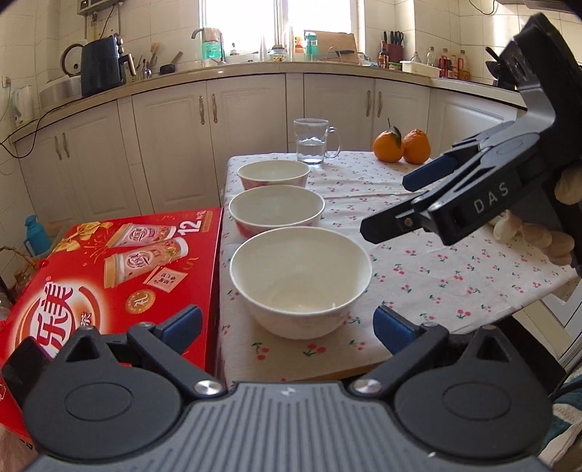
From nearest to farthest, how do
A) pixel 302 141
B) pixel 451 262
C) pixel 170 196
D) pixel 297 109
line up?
pixel 451 262
pixel 302 141
pixel 297 109
pixel 170 196

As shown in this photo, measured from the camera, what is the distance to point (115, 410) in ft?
0.134

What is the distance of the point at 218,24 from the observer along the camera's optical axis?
128.3 centimetres

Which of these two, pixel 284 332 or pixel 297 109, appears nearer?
pixel 284 332

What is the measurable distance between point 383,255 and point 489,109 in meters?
1.138

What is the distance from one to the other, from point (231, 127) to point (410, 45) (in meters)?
1.323

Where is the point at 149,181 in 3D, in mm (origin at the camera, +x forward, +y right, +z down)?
(1247, -717, -322)

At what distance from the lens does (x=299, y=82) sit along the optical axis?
112.5cm

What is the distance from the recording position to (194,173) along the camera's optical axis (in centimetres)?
128.0

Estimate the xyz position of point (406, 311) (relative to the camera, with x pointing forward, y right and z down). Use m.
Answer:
(0.230, 0.110, 0.063)

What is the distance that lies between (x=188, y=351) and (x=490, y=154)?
0.934ft

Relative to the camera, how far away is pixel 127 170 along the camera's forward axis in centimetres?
118.3

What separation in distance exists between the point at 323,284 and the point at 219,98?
1167 millimetres

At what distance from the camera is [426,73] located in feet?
3.851

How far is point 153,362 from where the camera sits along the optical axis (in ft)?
0.240

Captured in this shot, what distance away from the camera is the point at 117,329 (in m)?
0.244

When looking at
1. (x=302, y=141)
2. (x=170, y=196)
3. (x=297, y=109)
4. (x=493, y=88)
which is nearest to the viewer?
(x=302, y=141)

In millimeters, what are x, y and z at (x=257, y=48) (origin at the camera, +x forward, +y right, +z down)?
(1394, -196, -1249)

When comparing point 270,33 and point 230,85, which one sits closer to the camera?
point 230,85

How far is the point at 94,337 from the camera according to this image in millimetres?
75

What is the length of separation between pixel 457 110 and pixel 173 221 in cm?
138.8

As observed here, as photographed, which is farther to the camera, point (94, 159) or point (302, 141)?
point (94, 159)

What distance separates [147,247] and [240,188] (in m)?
0.193
